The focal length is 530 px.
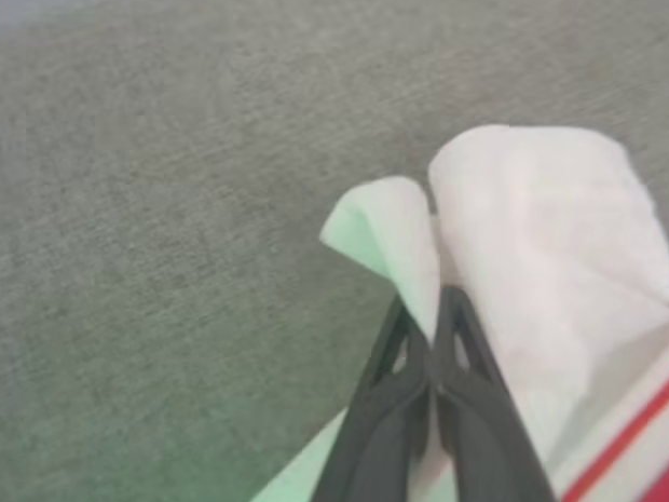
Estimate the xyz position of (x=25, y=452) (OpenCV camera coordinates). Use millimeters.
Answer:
(-64, 42, 126)

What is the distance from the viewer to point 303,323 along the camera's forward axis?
0.13m

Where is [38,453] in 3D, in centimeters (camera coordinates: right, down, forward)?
(-6.1, 4.2, 12.5)

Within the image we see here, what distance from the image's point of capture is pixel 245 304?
13.1cm

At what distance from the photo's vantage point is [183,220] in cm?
13.8

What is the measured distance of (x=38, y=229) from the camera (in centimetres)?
13.9

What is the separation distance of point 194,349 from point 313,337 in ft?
0.09

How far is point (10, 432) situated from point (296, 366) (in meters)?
0.06

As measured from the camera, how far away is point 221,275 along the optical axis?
5.25 inches

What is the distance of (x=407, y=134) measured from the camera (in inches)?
5.63

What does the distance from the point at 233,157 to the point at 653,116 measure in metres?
0.12

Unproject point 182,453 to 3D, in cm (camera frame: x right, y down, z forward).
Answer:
(-3.2, 4.3, 12.3)

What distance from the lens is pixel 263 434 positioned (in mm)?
123

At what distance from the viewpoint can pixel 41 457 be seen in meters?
0.12

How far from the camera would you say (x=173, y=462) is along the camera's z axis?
4.84 inches

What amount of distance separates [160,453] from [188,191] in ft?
0.20
